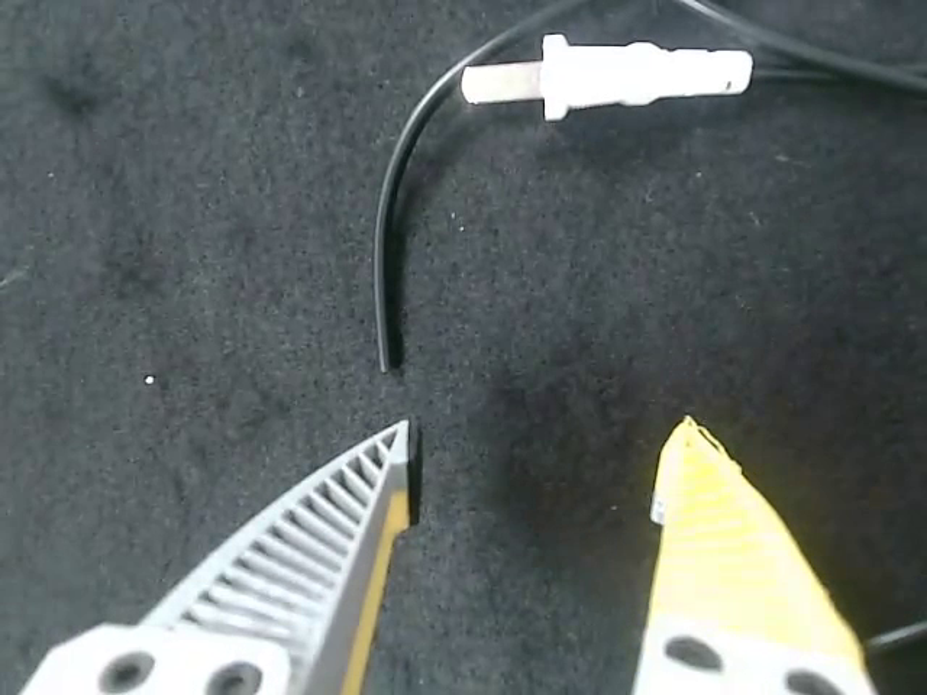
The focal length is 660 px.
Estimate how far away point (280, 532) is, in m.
0.10
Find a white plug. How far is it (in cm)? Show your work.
Location: (639, 73)
Opposite edges: (462, 77), (749, 77)
Span in pixels = 749 − 462 = 287 px
True span ≈ 5.5 cm
Depth = focal length × true span ÷ span in pixels = 660 × 5.5 ÷ 287 = 12.6 cm
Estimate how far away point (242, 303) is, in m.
0.16
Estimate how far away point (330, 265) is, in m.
0.16
